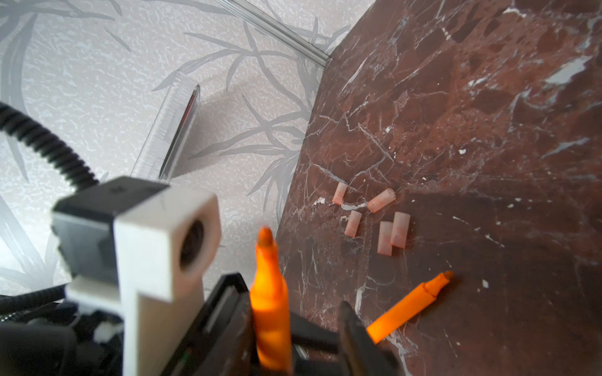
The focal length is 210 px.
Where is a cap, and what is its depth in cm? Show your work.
Position in the image: (381, 201)
Edges: (369, 209), (394, 191)
Size in pixels = sqrt((394 - 369)^2 + (209 - 191)^2) = 31 px
Physical size: about 3.8 cm
Distance = focal length * physical size / size in pixels = 210 * 3.8 / 31 = 25.7 cm
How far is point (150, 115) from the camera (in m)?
0.591
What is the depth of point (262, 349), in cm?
8.9
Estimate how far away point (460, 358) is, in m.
0.162
